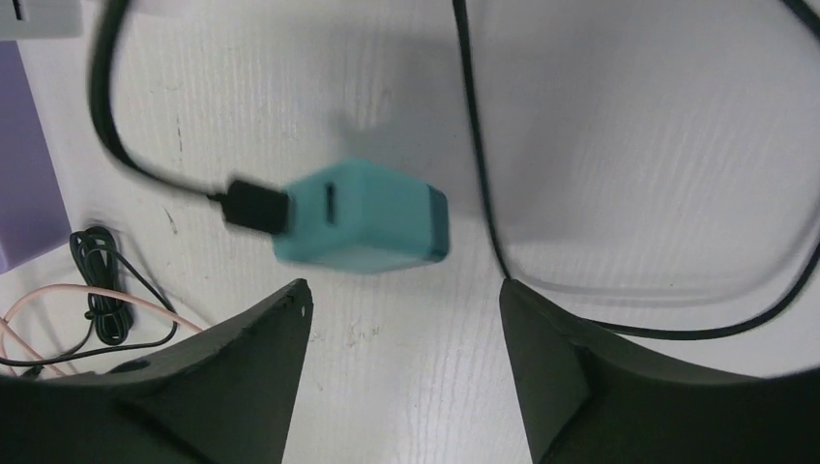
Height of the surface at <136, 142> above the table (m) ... 0.00
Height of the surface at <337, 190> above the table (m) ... 0.05
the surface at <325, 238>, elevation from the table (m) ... 0.06
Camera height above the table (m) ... 0.15
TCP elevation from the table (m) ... 0.03
